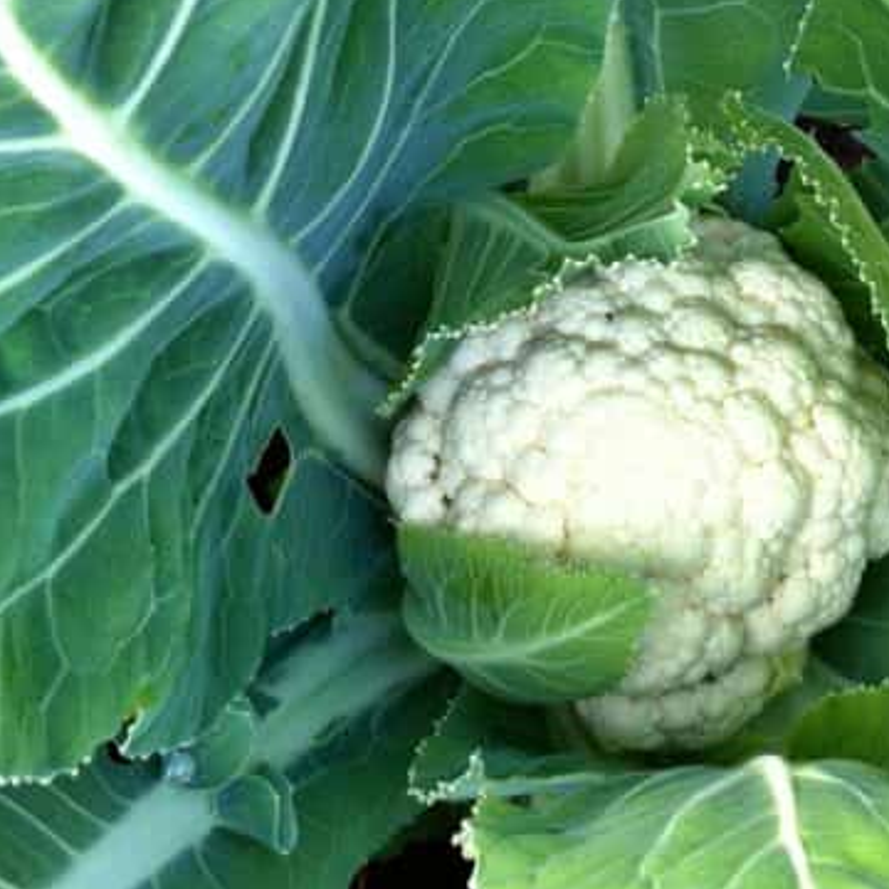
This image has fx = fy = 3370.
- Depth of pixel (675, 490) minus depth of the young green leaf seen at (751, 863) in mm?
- 125 millimeters
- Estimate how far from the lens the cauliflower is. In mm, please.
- 870 millimeters
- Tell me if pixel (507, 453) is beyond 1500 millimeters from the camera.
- no
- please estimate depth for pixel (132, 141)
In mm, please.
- 767 millimeters
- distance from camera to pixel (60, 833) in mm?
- 864 millimeters
